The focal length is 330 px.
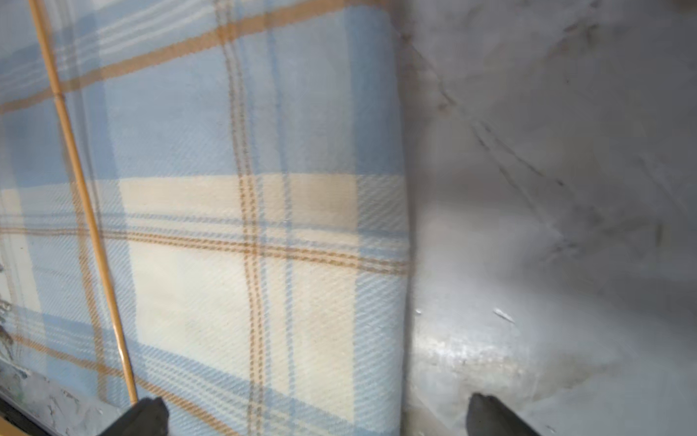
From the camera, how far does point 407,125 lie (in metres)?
0.141

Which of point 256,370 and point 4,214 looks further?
point 4,214

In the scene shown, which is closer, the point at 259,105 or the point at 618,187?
the point at 618,187

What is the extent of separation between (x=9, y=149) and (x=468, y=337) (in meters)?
0.361

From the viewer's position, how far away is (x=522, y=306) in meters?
0.136

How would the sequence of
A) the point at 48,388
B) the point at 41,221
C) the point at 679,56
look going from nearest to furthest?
1. the point at 679,56
2. the point at 41,221
3. the point at 48,388

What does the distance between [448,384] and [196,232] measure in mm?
146

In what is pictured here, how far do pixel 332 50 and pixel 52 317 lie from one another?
12.51 inches

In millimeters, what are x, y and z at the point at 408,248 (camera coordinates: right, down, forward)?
(25, 12, 144)

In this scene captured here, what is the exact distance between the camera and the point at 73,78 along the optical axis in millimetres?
201

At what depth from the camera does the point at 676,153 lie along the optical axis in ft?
0.370

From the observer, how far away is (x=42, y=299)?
0.872ft

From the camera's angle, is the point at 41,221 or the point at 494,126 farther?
the point at 41,221

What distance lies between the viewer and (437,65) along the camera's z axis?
0.133 meters

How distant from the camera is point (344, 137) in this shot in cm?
13.8

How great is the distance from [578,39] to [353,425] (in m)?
0.170

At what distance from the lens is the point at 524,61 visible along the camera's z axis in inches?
4.87

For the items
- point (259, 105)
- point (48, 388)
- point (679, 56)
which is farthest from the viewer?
point (48, 388)

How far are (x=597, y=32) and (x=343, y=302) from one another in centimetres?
12.8

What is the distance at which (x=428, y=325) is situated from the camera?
0.498 ft

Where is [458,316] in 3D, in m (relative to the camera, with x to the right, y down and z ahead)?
(0.046, 0.040, 0.146)

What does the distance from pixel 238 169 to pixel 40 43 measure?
0.190 metres

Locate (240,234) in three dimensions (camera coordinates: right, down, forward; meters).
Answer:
(-0.056, 0.008, 0.165)
